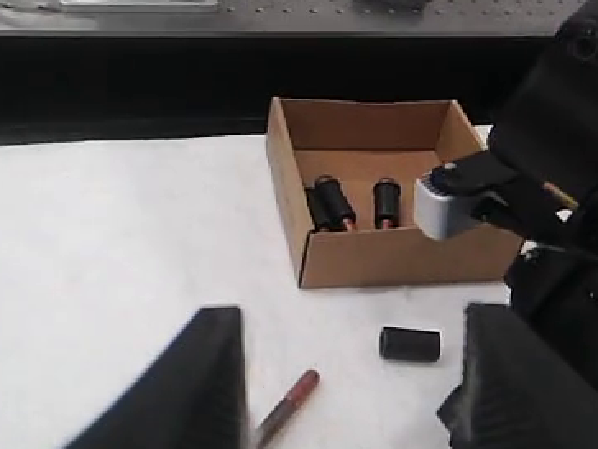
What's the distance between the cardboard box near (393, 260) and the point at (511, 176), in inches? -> Roughly 7.3 inches.
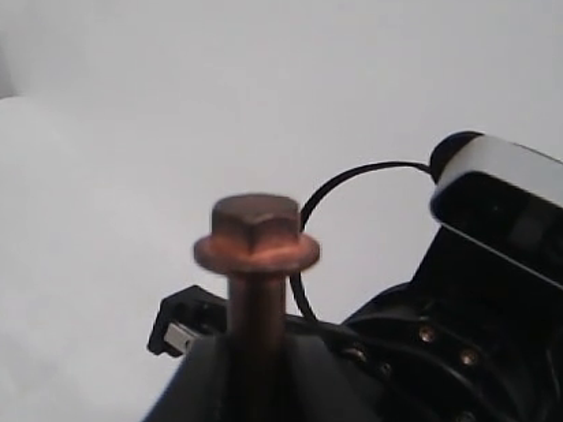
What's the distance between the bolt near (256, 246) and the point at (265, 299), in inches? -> Roughly 0.3 inches.
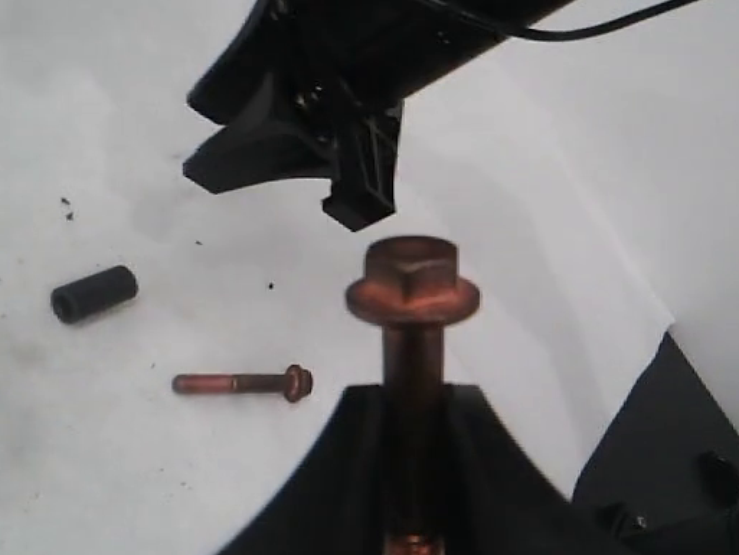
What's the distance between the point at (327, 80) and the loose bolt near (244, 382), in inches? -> Roughly 6.7 inches.
